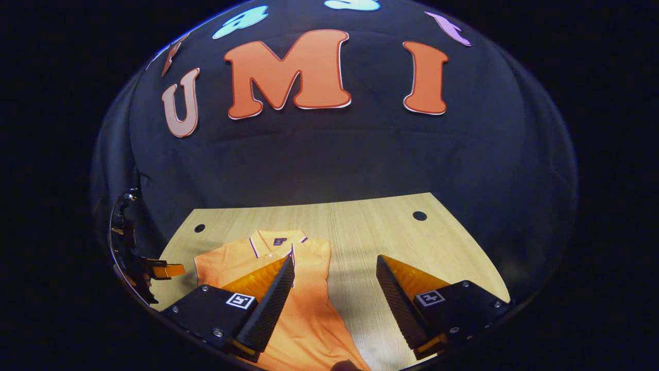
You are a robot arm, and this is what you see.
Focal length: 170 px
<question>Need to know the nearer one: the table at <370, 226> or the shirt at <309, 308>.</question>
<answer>The shirt.</answer>
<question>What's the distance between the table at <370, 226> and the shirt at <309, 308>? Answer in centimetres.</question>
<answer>Approx. 31.8 cm.</answer>
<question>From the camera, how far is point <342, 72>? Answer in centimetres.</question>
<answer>Approx. 31.4 cm.</answer>
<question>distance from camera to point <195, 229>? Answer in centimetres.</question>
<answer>Approx. 46.8 cm.</answer>
